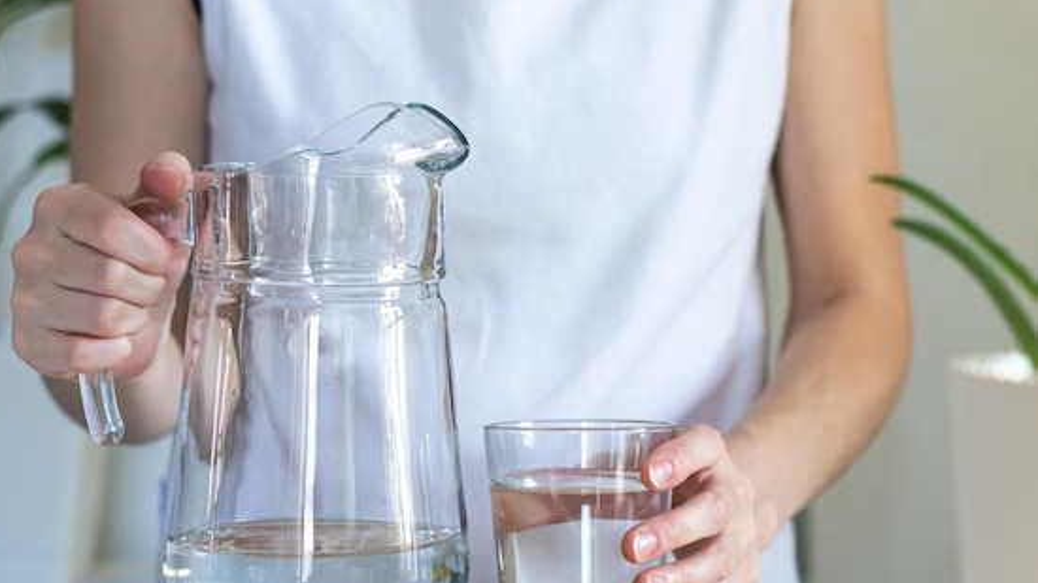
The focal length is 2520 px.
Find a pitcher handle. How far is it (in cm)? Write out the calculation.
Position in the image: (104, 380)
Edge pixels: (91, 436), (187, 191)
Size in the image = √((187 - 91)² + (436 - 191)²) = 263 px
Actual size ≈ 11.8 cm
Depth = focal length × actual size / size in the image = 2520 × 11.8 / 263 = 113.1 cm
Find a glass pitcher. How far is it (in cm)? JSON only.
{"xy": [318, 416], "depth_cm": 103.3}
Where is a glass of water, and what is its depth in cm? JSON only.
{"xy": [570, 521], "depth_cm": 112.4}
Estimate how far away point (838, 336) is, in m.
1.568
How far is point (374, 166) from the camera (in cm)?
105.6
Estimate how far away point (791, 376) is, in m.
1.541
